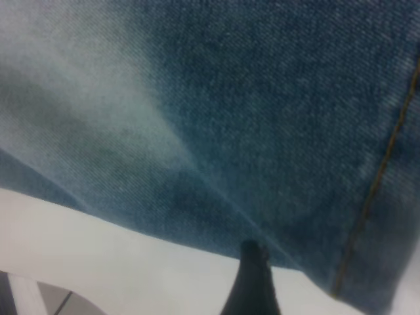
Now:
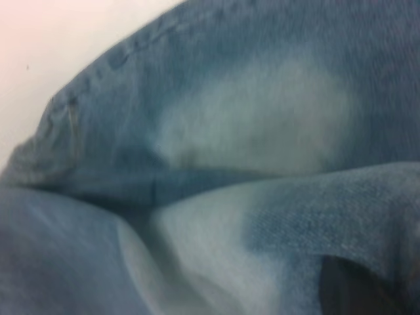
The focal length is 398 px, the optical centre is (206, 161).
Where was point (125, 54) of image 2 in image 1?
out of view
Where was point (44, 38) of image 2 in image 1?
out of view
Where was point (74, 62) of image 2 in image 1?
out of view
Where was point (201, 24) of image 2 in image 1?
out of view
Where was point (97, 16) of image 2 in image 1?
out of view
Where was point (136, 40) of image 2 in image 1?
out of view
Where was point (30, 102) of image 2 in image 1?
out of view
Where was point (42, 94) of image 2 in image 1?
out of view
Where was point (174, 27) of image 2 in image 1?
out of view
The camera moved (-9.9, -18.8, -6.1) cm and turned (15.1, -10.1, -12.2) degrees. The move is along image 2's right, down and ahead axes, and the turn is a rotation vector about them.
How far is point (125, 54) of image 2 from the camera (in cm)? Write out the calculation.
In image 1: out of view, so can't triangulate
Depth by eye: about 36.2 cm
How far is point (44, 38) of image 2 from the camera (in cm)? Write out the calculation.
In image 1: out of view, so can't triangulate
Depth by eye: about 47.6 cm
